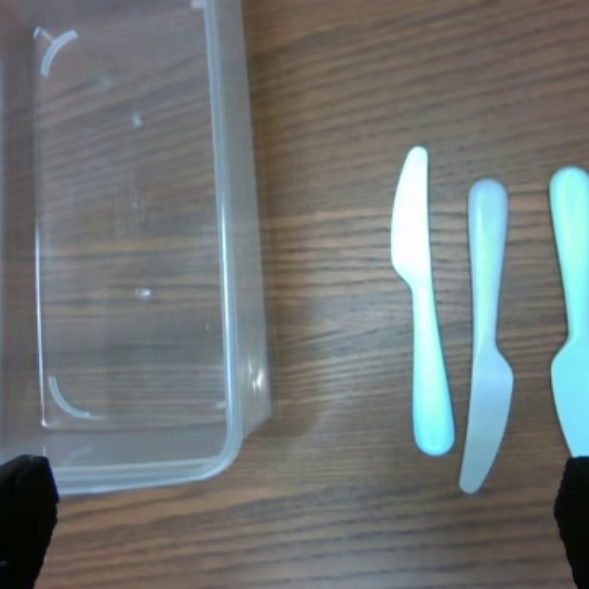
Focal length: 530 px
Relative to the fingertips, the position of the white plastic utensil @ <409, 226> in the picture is higher.
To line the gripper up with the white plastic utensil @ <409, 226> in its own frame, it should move 0.064 m to the right and 0.024 m down.
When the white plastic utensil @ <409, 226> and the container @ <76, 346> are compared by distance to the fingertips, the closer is the white plastic utensil.
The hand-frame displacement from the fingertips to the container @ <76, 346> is 0.151 m to the left, 0.110 m down and 0.236 m forward.
